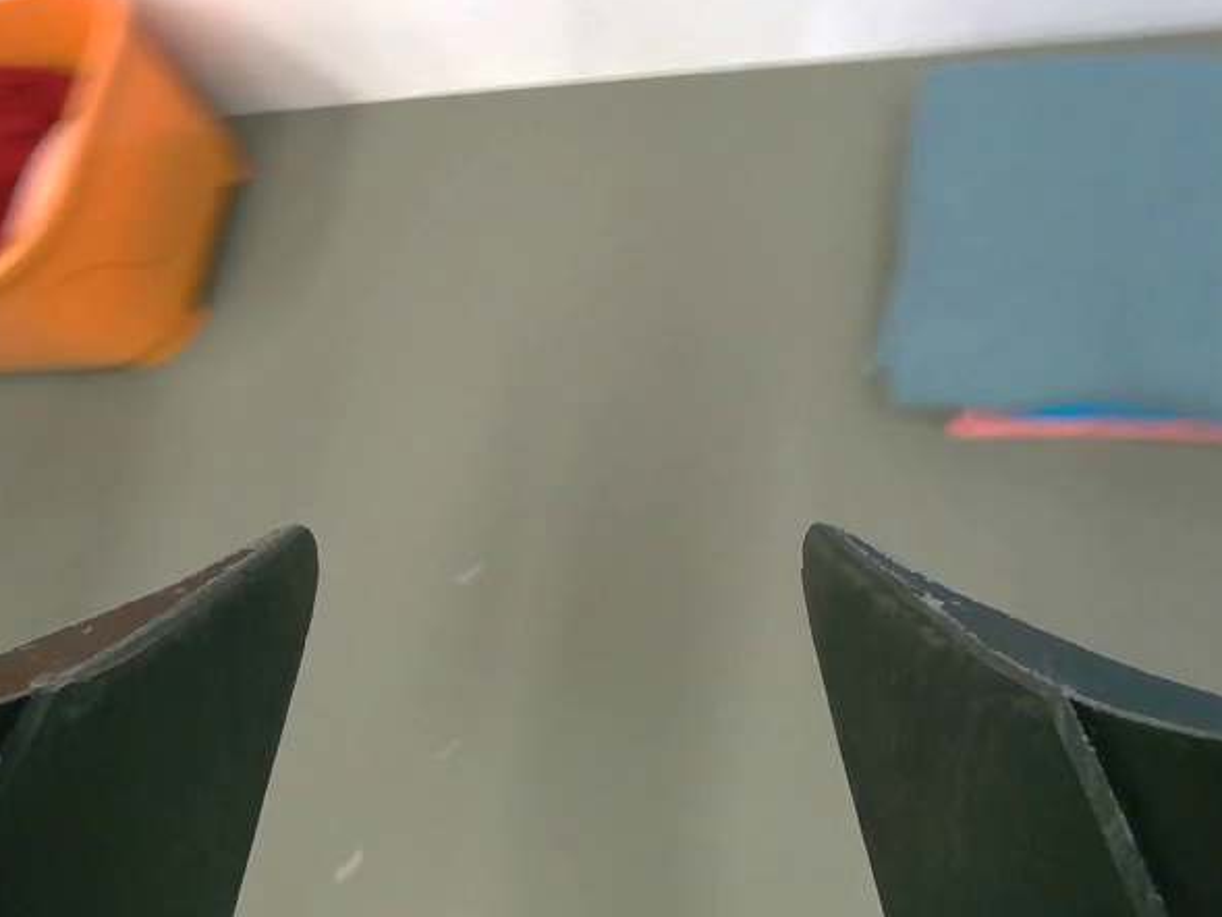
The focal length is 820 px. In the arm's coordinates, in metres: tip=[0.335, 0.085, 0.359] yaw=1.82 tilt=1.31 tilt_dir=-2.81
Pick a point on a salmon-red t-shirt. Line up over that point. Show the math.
Salmon-red t-shirt: pixel (1077, 428)
Going straight down, the gripper lands at: (740, 706)
Error right in the image ≈ 0.198 m
Error up in the image ≈ 0.138 m
Image right, in the arm's axes = (cos(yaw), sin(yaw)) = (cos(1.82), sin(1.82)) = (-0.247, 0.969)
Image up, in the arm's axes = (-sin(yaw), cos(yaw)) = (-0.969, -0.247)
Move = error right · image right + error up · image up = 0.198 · (-0.247, 0.969) + 0.138 · (-0.969, -0.247) = (-0.183, 0.158) m
New position = tip + move = (0.335, 0.085) + (-0.183, 0.158) = (0.152, 0.243) m
Length of the move = √((-0.183)² + 0.158²) = 0.242 m
Already lined up (within 0.02 m)? 0.242 ≥ 0.02, so no
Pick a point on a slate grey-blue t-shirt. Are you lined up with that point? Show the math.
Slate grey-blue t-shirt: pixel (1077, 233)
Going straight down, the gripper lands at: (740, 706)
Error right in the image ≈ 0.218 m
Error up in the image ≈ 0.249 m
Image right, in the arm's axes = (cos(yaw), sin(yaw)) = (cos(1.82), sin(1.82)) = (-0.247, 0.969)
Image up, in the arm's axes = (-sin(yaw), cos(yaw)) = (-0.969, -0.247)
Move = error right · image right + error up · image up = 0.218 · (-0.247, 0.969) + 0.249 · (-0.969, -0.247) = (-0.295, 0.150) m
New position = tip + move = (0.335, 0.085) + (-0.295, 0.150) = (0.040, 0.235) m
Length of the move = √((-0.295)² + 0.150²) = 0.331 m
Lined up (within 0.02 m)? 0.331 ≥ 0.02, so no
